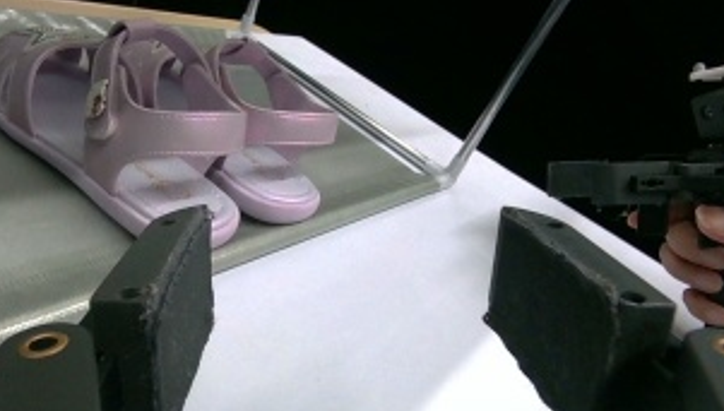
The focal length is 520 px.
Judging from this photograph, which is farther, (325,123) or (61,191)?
(325,123)

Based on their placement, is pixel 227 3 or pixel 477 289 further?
pixel 227 3

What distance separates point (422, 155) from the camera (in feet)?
1.478

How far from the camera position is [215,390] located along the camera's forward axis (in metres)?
0.180

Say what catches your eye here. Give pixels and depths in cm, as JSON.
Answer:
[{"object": "sandals", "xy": [159, 126], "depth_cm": 19.2}]

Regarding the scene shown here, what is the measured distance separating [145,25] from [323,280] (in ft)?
0.470

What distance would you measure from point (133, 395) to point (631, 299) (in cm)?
7.1

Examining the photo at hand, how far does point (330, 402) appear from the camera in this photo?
0.657 ft

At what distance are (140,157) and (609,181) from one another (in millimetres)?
245

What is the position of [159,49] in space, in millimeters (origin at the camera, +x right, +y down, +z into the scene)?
(-92, -72, 231)

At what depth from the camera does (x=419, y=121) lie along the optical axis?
21.82 inches

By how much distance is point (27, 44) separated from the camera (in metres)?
0.234

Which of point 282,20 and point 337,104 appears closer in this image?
point 337,104

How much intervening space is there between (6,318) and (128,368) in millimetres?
121

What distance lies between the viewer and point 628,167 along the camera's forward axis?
0.994ft

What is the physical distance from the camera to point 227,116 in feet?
0.672

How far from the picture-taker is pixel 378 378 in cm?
22.2

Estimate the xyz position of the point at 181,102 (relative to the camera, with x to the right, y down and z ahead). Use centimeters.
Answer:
(-8.8, -5.1, 24.8)
